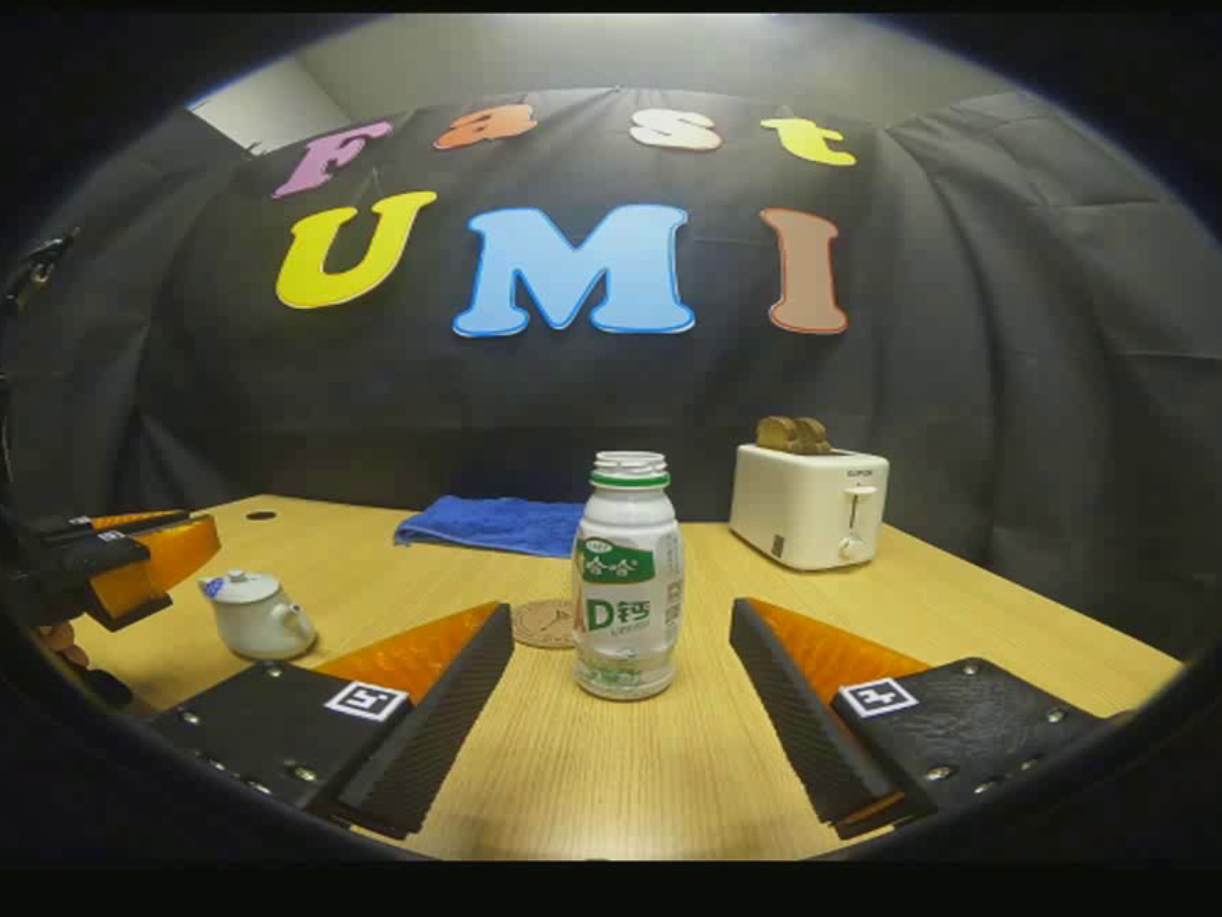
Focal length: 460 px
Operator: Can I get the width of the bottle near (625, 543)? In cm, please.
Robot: 5.6 centimetres wide.
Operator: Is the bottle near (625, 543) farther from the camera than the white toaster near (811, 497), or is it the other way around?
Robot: The more distant is the white toaster.
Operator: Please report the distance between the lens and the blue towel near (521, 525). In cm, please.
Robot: Roughly 58.8 centimetres from the viewpoint.
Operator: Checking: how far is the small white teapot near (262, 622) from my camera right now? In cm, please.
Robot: Roughly 22.6 centimetres.
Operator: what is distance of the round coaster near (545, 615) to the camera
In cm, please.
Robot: Depth: 36.1 centimetres.
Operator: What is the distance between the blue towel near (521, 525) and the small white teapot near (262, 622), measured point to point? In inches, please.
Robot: I'd say 15.1 inches.
